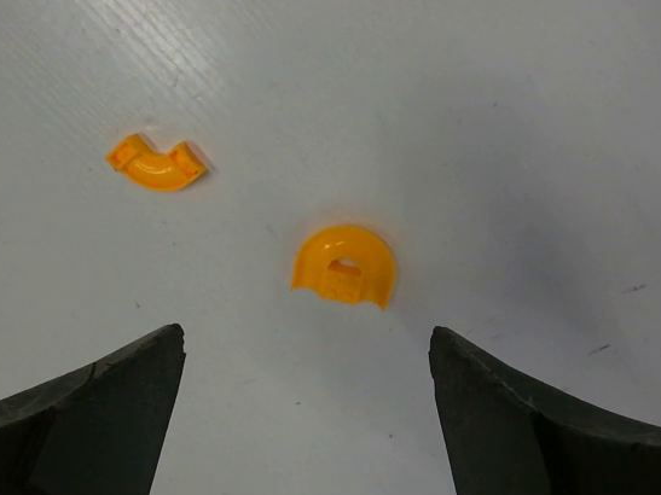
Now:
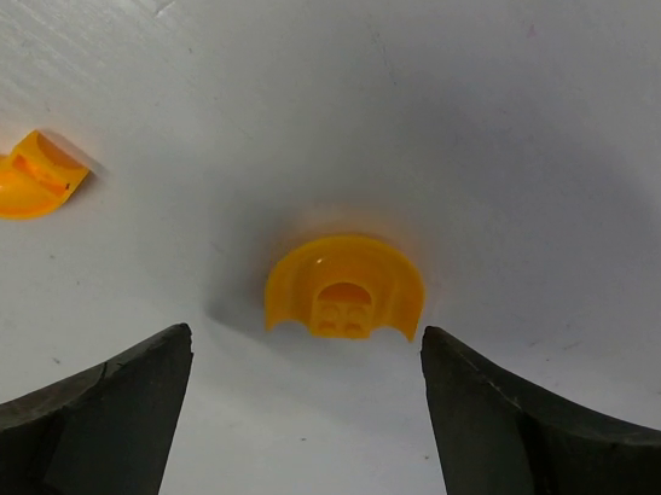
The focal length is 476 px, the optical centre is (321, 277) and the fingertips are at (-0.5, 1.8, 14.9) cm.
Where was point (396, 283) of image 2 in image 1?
[378, 264]
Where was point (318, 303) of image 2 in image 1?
[326, 272]
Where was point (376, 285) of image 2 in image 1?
[365, 263]
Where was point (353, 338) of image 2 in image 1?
[346, 303]
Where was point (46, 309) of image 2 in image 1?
[147, 261]
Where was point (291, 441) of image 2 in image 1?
[290, 402]
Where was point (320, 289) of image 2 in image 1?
[329, 262]
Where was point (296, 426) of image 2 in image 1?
[296, 387]
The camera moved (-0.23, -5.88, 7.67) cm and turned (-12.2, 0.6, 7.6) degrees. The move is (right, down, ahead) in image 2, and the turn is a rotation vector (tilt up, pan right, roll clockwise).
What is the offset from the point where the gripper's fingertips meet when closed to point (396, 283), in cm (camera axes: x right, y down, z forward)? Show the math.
In image 1: (378, 264)
Lens distortion: small
Without the rotation = (378, 264) rotated by (12.2, -0.6, -7.6) degrees = (365, 153)
Shift in y = 153 − 283 = -130 px
Pixels from centre = 153 − 277 = -124 px
Depth = (focal length × move down − pixels from centre × move ahead) / shift = (476 × (-5.88) − (-124) × 7.67) / (-130) = (-2798.88 − (-951.08)) / (-130) = -1847.8 / (-130) = 14.2 cm
Right of the camera = (x − centre x) × depth / focal length = (396 − 321) × 14.2 / 476 = 2.2 cm
Down from the camera = (y − centre y) × depth / focal length = (283 − 277) × 14.2 / 476 = 0.2 cm
Offset = (right, down, depth) − fingertips = (2.2, 0.2, 14.2) − (-0.5, 1.8, 14.9) = (2.7, -1.6, -0.7) cm
Between the fingers? maybe
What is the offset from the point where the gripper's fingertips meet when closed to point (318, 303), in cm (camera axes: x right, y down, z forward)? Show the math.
In image 1: (326, 272)
Lens distortion: small
Without the rotation = (326, 272) rotated by (12.2, -0.6, -7.6) degrees = (313, 169)
Shift in y = 169 − 303 = -134 px
Pixels from centre = 169 − 277 = -108 px
Depth = (focal length × move down − pixels from centre × move ahead) / shift = (476 × (-5.88) − (-108) × 7.67) / (-134) = (-2798.88 − (-828.36)) / (-134) = -1970.52 / (-134) = 14.7 cm
Right of the camera = (x − centre x) × depth / focal length = (318 − 321) × 14.7 / 476 = -0.1 cm
Down from the camera = (y − centre y) × depth / focal length = (303 − 277) × 14.7 / 476 = 0.8 cm
Offset = (right, down, depth) − fingertips = (-0.1, 0.8, 14.7) − (-0.5, 1.8, 14.9) = (0.4, -1.0, -0.2) cm
Between the fingers? maybe
